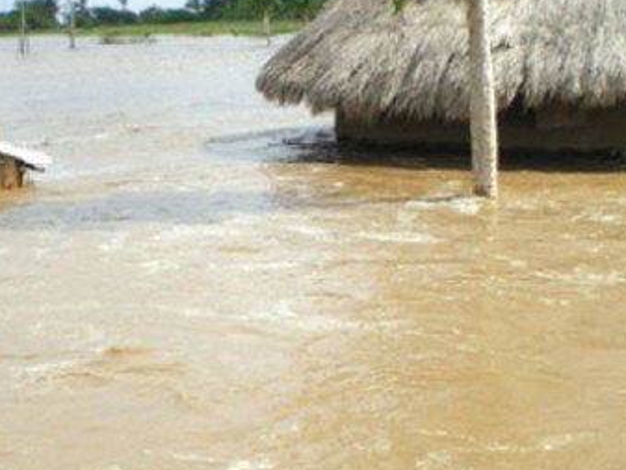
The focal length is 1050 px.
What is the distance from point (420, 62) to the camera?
10437 mm

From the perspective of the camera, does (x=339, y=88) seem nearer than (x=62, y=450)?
No

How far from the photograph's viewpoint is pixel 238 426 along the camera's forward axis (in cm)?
418

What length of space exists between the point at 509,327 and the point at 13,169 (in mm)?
6463

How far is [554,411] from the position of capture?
13.9ft

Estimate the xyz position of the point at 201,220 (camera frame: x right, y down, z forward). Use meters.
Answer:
(-0.92, -0.12, 8.61)

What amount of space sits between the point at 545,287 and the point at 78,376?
2.81m

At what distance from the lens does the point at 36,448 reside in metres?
3.97

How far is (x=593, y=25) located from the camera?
1013 cm

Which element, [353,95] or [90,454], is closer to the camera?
[90,454]

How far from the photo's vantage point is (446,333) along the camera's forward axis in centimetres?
536

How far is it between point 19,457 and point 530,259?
3.98 metres

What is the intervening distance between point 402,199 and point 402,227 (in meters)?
1.20

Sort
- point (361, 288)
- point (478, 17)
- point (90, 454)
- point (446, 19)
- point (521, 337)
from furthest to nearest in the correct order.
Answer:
point (446, 19)
point (478, 17)
point (361, 288)
point (521, 337)
point (90, 454)

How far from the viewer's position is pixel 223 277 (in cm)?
662

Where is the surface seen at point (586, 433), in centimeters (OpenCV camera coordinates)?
(103, 75, 401)

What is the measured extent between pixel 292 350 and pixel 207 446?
1212 mm

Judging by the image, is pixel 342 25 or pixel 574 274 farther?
pixel 342 25

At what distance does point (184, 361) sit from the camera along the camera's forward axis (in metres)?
5.02

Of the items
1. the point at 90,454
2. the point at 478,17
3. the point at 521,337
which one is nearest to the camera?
the point at 90,454

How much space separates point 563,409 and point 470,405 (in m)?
0.37

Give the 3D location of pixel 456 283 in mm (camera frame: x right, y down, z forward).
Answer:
(856, 289, 6344)

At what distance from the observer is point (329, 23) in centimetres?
1207
